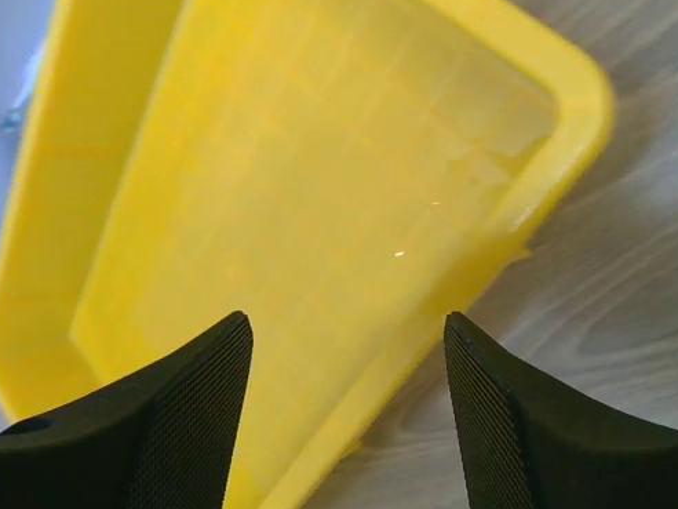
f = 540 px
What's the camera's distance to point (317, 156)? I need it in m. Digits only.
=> 0.261
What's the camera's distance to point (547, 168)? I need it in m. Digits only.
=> 0.137
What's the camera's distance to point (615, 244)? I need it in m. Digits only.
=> 0.185
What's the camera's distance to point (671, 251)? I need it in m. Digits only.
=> 0.174
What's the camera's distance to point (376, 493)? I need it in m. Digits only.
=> 0.268
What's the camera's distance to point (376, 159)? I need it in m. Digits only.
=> 0.240
